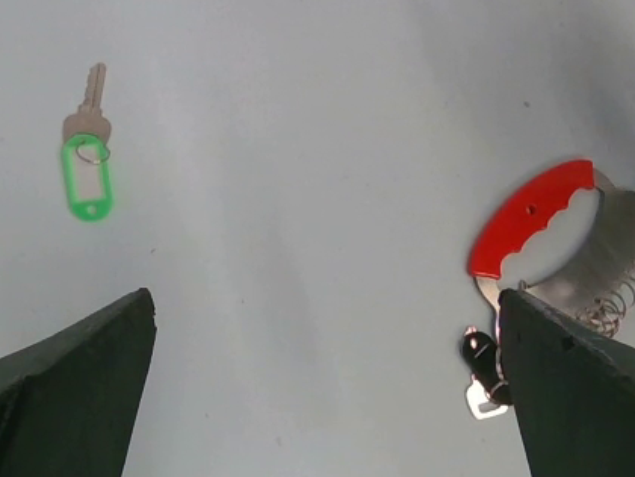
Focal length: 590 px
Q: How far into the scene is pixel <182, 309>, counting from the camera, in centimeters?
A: roughly 32.5 centimeters
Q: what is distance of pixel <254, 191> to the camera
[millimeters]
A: roughly 347 millimeters
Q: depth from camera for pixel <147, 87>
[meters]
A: roughly 0.348 meters
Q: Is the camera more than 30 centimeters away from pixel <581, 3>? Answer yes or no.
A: yes
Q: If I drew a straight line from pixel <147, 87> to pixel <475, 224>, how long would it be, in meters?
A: roughly 0.215 meters
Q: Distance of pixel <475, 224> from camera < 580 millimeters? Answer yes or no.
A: yes
